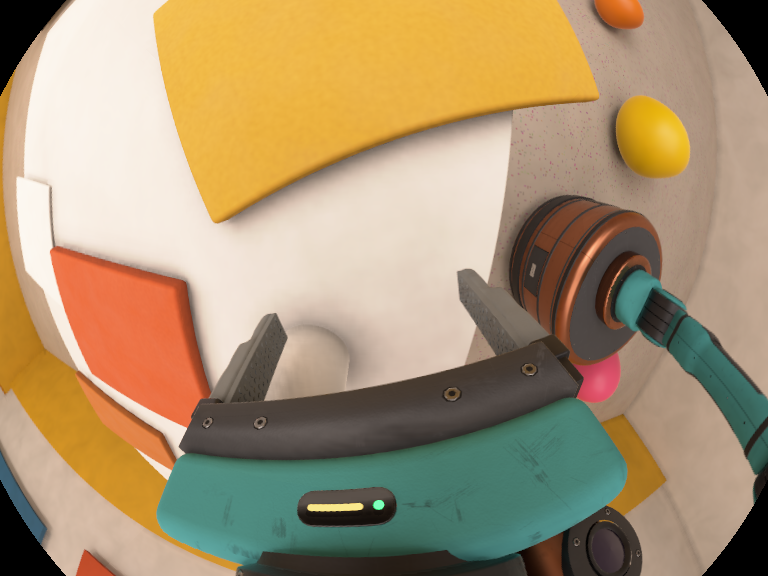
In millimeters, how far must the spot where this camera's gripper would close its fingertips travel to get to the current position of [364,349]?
87

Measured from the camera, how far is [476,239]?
186 millimetres

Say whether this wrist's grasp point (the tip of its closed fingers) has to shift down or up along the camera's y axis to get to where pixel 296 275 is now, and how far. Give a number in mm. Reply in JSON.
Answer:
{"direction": "up", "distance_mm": 21}

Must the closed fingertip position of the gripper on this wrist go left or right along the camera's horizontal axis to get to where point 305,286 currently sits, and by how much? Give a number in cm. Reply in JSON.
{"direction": "left", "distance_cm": 5.3}

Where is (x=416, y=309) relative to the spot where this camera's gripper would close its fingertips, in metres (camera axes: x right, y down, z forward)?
(0.037, 0.007, 0.059)

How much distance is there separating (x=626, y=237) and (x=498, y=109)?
0.766 meters

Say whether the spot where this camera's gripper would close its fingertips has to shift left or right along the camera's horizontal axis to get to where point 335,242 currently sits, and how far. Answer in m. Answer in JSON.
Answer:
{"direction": "left", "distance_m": 0.026}

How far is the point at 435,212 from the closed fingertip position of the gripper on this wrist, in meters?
0.084

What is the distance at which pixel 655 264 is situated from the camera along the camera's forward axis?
22.07 inches

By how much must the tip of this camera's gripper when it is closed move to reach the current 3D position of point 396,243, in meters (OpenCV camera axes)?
(0.019, -0.044, 0.035)

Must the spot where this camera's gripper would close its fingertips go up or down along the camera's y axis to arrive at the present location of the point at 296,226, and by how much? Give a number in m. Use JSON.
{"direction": "up", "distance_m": 0.056}

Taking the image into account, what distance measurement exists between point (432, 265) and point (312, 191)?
10.4 centimetres

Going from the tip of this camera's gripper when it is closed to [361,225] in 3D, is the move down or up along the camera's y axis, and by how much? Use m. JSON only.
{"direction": "up", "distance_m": 0.056}

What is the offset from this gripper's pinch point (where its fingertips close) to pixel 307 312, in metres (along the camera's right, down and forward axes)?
(-0.054, 0.009, 0.058)

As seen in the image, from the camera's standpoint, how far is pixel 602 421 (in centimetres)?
177.1

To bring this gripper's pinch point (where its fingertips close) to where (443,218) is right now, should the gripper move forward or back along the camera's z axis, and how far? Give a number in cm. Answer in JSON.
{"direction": "forward", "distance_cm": 2.8}

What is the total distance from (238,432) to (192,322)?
0.218 m

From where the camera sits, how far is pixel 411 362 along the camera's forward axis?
0.235 metres

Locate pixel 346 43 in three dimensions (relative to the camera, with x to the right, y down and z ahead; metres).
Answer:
(-0.023, -0.150, 0.107)

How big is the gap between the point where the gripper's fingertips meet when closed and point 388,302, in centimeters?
5.7
